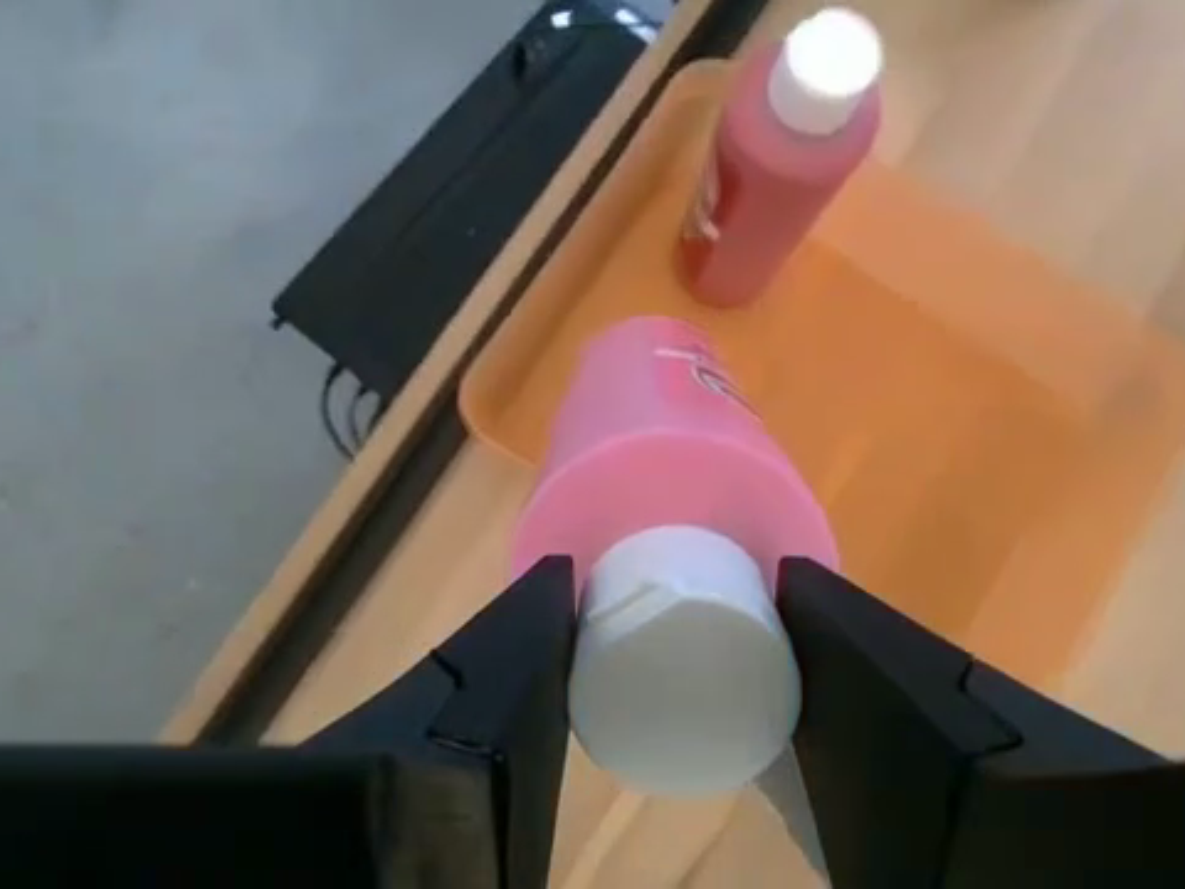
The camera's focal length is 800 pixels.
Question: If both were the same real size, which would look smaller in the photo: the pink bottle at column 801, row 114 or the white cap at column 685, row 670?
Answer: the pink bottle

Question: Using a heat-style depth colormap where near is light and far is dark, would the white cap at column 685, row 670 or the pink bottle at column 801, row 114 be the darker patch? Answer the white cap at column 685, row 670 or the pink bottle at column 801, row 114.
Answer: the pink bottle

